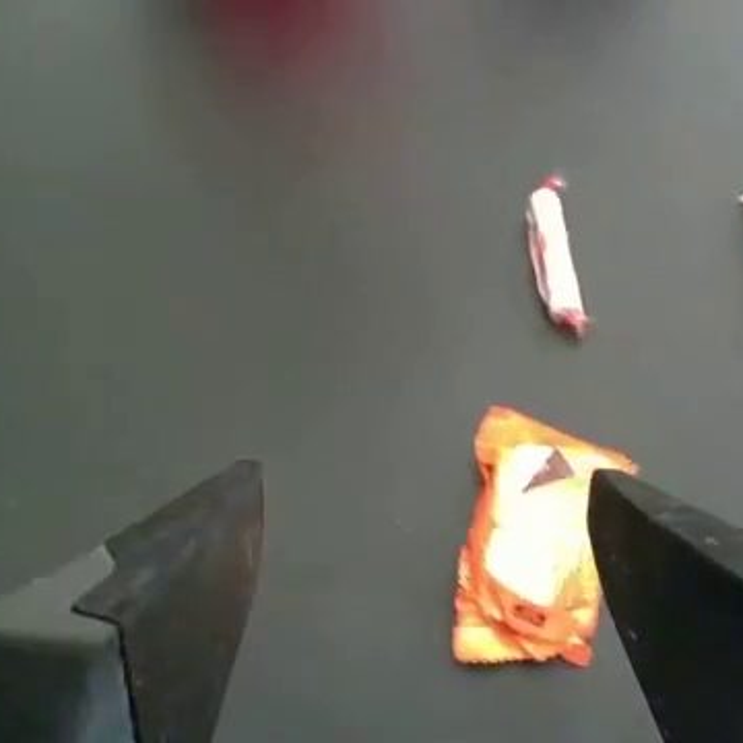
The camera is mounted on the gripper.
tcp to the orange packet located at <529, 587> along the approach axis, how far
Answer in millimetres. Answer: The approach-axis offset between the TCP and the orange packet located at <529, 587> is 65 mm.
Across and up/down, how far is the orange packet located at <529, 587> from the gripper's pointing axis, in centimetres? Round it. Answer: Aligning the claw with the orange packet located at <529, 587> in the tool frame takes 4 cm right and 7 cm down.
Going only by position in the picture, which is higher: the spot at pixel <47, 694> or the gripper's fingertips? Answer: In the picture, the gripper's fingertips appear higher than the spot at pixel <47, 694>.
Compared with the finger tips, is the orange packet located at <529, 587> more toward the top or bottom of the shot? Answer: The orange packet located at <529, 587> is closer to the bottom edge than the finger tips.
